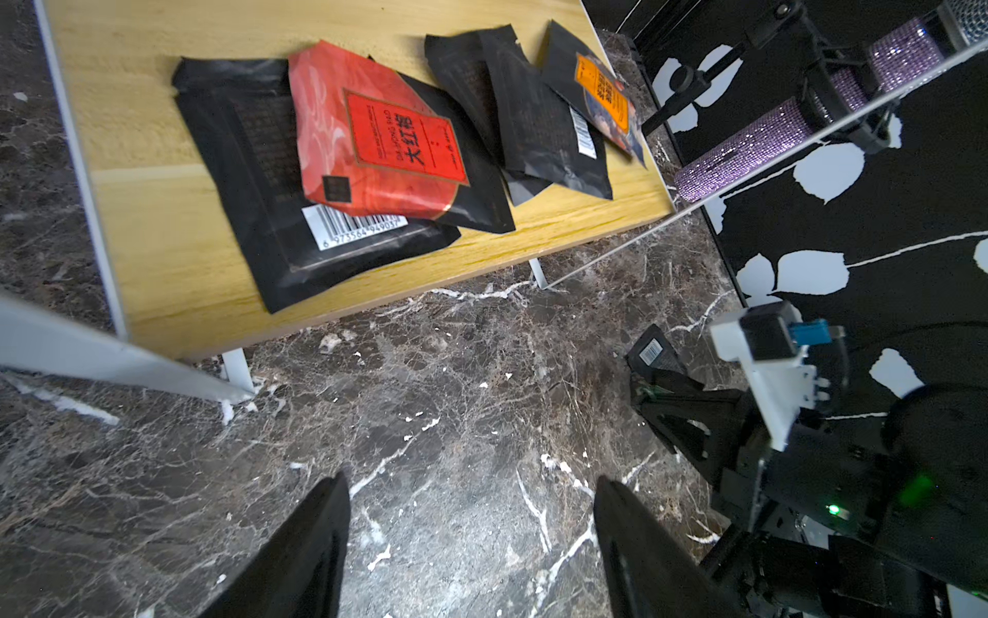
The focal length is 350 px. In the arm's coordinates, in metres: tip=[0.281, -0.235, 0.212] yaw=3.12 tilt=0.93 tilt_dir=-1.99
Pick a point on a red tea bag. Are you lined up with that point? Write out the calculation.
Red tea bag: at (374, 135)
Going straight down, the gripper lands at: (363, 462)
Error right in the picture: about -0.039 m (measured parallel to the ground, though from here the point appears right of the landing spot)
Error up in the picture: about 0.118 m
Picture right, in the arm's axes = (cos(yaw), sin(yaw)) = (cos(3.12), sin(3.12)) = (-1.000, 0.022)
Picture up, in the arm's axes = (-sin(yaw), cos(yaw)) = (-0.022, -1.000)
Move = error right * picture right + error up * picture up = -0.039 * (-1.000, 0.022) + 0.118 * (-0.022, -1.000) = (0.036, -0.119) m
New position = tip + move = (0.281, -0.235) + (0.036, -0.119) = (0.317, -0.354) m
Distance to move = sqrt(0.036^2 + (-0.119)^2) = 0.124 m
Lined up (within 0.02 m)? 0.124 >= 0.02, so no
